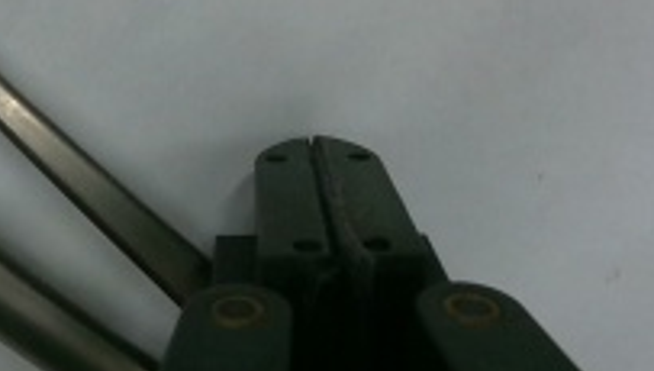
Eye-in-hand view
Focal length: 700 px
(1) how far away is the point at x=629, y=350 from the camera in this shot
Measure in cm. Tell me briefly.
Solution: From the lens, the point at x=629, y=350 is about 13 centimeters away.
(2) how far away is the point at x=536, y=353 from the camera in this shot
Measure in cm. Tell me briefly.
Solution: From the lens, the point at x=536, y=353 is about 7 centimeters away.
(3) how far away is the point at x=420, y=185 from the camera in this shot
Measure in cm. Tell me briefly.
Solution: From the lens, the point at x=420, y=185 is about 11 centimeters away.
